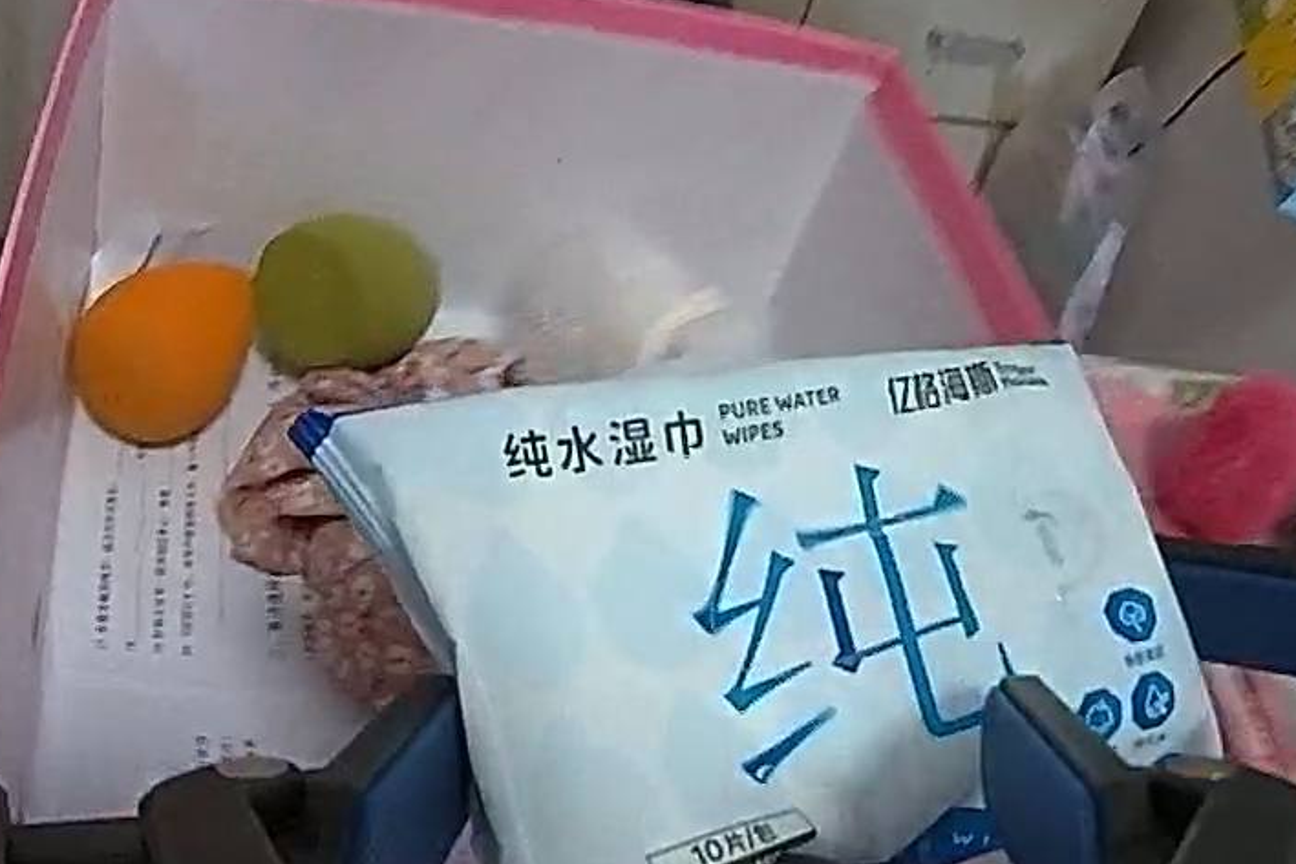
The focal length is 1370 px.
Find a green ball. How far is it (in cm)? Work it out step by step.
Position in the image: (344, 293)
Opposite edges: (255, 298), (439, 284)
Span in the image = √((439 − 255)² + (298 − 284)²) = 185 px
Physical span ≈ 4.8 cm
Distance from the camera = focal length × physical span ÷ span in the image = 1370 × 4.8 ÷ 185 = 35.5 cm
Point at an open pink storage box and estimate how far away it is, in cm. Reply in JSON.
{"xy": [505, 119], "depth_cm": 33.8}
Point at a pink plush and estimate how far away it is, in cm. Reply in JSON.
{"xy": [1245, 448], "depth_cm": 40.0}
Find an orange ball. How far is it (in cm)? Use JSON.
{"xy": [161, 353], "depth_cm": 30.0}
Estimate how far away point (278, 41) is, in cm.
30.8
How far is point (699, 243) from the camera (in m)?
0.378
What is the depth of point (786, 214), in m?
0.377
